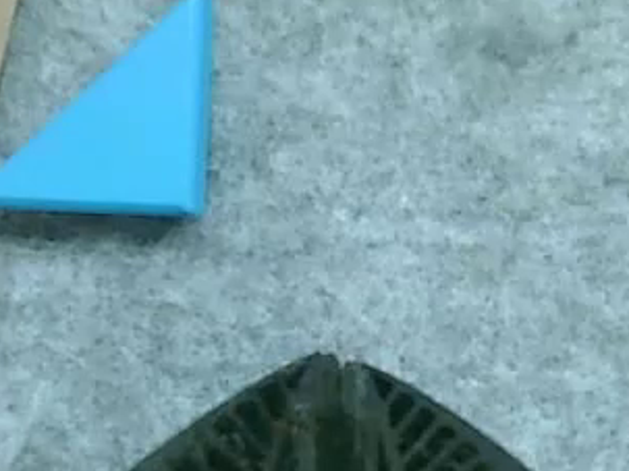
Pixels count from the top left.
The spot at pixel [123, 347] appears at a camera distance of 6 inches.
The spot at pixel [194, 268] appears at a camera distance of 6 inches.
From the lens, the spot at pixel [175, 57] is about 6 inches away.
